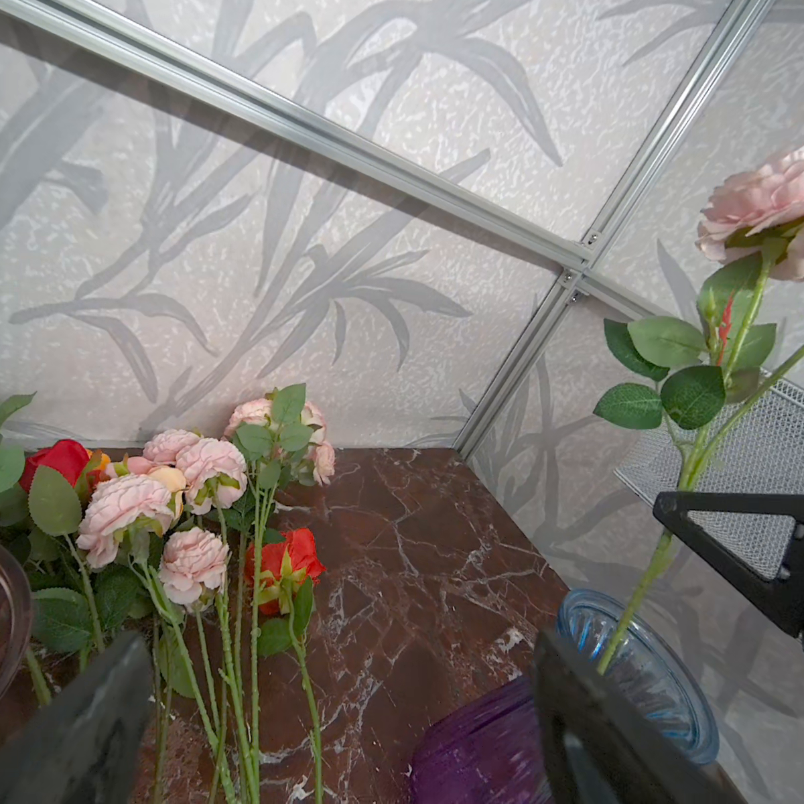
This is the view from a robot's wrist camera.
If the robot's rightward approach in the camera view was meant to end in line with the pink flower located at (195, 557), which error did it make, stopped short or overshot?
overshot

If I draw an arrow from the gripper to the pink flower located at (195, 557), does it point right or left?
left

